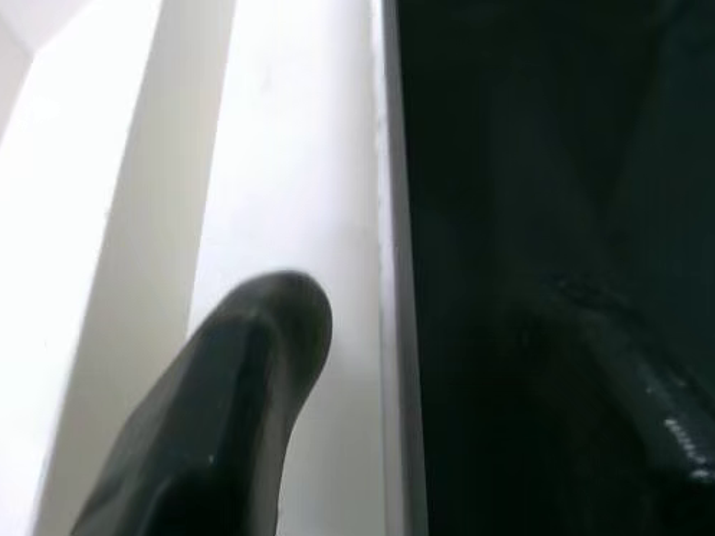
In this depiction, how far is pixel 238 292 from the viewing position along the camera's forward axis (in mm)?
89

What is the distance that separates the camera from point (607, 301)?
0.077m

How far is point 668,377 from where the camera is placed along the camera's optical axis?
6.6cm

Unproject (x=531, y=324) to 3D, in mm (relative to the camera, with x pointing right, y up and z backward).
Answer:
(24, -8, -81)

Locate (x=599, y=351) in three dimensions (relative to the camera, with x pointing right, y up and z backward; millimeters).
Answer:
(27, -9, -66)

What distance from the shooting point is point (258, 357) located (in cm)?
7.0

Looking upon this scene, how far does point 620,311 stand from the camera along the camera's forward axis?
0.249ft

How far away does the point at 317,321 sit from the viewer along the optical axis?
3.65 inches

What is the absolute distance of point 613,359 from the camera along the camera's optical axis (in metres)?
0.066

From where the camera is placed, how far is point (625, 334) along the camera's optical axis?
0.070m

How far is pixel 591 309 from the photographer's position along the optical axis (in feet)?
0.237
